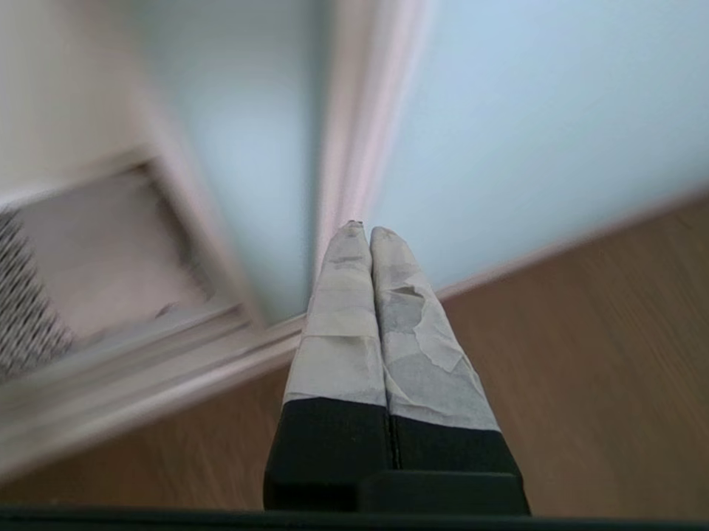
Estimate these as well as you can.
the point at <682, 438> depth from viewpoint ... 84.5 centimeters
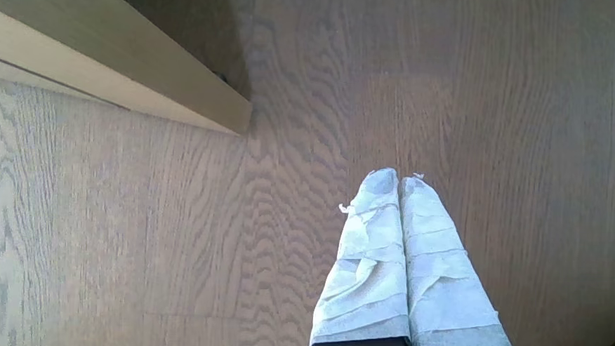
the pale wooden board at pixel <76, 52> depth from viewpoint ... 28.3 centimeters
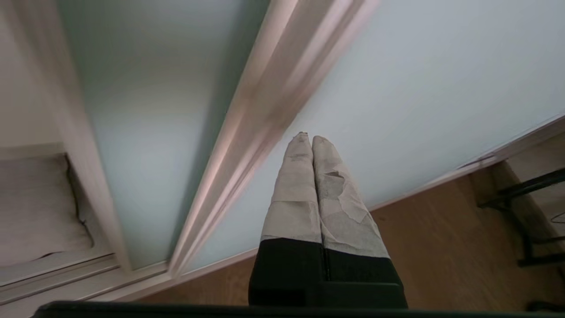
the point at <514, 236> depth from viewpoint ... 130.0 centimeters
